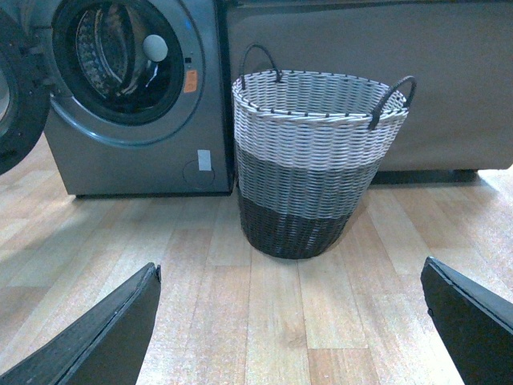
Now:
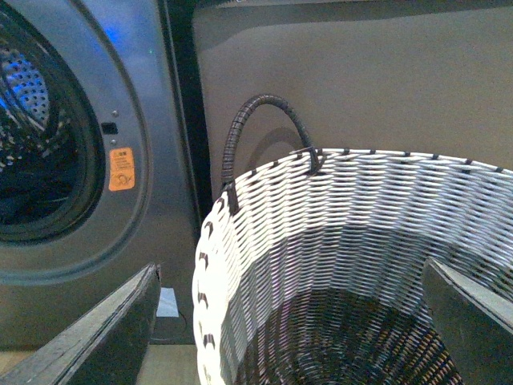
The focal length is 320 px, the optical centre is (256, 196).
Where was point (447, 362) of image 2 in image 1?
on the gripper
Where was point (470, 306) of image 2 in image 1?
on the gripper
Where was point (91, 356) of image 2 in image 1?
on the gripper
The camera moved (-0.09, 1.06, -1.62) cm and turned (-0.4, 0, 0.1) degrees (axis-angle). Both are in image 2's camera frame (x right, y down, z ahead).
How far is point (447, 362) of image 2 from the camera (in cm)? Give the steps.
Same point in image 1: it moves with the camera, so can't triangulate
Estimated depth ~ 8.4 cm
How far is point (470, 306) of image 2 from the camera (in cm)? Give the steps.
Same point in image 1: it moves with the camera, so can't triangulate
Estimated depth ~ 7.9 cm
